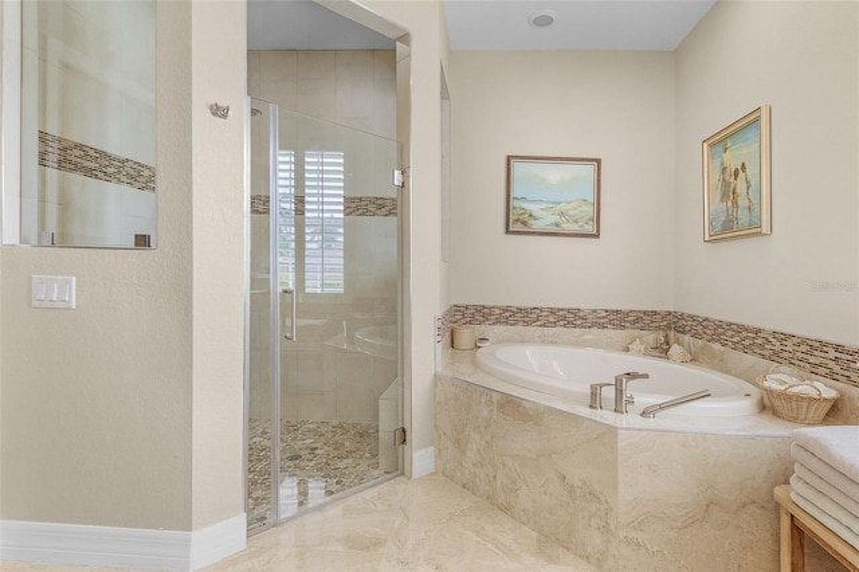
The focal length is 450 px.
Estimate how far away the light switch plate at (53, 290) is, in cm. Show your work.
Edges: (31, 292), (75, 292)
Actual size ≈ 16.5 cm
Size in pixels = 75 - 31 = 44 px
Distance from the camera = focal length × actual size / size in pixels = 450 × 16.5 / 44 = 168.8 cm
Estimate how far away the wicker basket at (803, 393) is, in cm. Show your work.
Edges: (756, 381), (835, 402)
Actual size ≈ 30.1 cm
Size in pixels = √((835 - 756)² + (402 - 381)²) = 82 px
Distance from the camera = focal length × actual size / size in pixels = 450 × 30.1 / 82 = 165.2 cm
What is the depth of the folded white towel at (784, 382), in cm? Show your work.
Edges: (763, 379), (801, 383)
Actual size ≈ 15.0 cm
Size in pixels = √((801 - 763)² + (383 - 379)²) = 38 px
Distance from the camera = focal length × actual size / size in pixels = 450 × 15.0 / 38 = 177.6 cm
